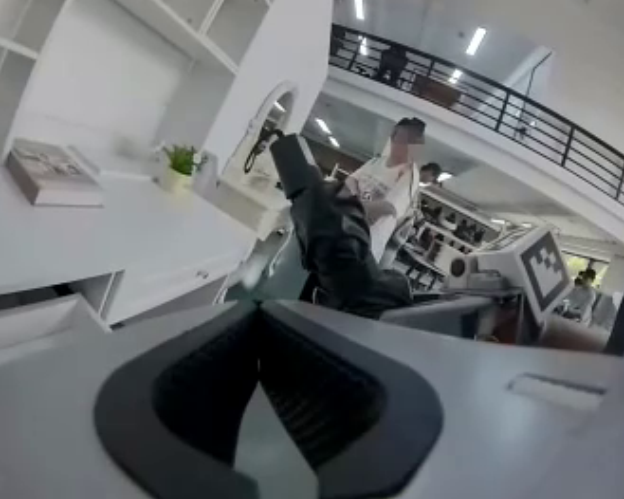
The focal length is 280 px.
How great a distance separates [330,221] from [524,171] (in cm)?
543.5

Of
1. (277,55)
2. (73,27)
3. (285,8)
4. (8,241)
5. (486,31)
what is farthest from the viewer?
(486,31)

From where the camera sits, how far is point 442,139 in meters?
4.356

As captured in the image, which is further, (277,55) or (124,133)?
(277,55)

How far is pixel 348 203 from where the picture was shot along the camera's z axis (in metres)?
0.213

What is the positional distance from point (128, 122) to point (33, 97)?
0.398m

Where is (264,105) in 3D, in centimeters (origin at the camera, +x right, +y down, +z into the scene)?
(-31.6, -100.1, 179.9)

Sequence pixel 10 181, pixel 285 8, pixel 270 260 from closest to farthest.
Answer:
1. pixel 10 181
2. pixel 285 8
3. pixel 270 260

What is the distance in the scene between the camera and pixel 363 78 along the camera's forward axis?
430.7 centimetres

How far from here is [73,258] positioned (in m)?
0.367

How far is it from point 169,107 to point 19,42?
2.329 feet

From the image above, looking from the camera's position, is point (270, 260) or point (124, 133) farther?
point (270, 260)

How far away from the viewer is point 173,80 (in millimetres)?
950

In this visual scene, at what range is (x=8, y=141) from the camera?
36.8 centimetres

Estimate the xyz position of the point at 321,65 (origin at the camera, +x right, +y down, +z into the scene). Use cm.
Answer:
(14.9, -175.5, 239.3)

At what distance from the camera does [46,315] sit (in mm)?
388

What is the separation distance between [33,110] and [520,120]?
19.431 ft

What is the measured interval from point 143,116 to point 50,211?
28.40 inches

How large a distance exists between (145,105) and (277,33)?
1.058 meters

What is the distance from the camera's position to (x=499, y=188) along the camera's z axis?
5.131 m

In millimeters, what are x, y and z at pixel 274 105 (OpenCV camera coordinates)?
(-273, -1106, 1997)

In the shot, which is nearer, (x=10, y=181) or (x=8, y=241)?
(x=8, y=241)

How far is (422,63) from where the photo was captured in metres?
4.414
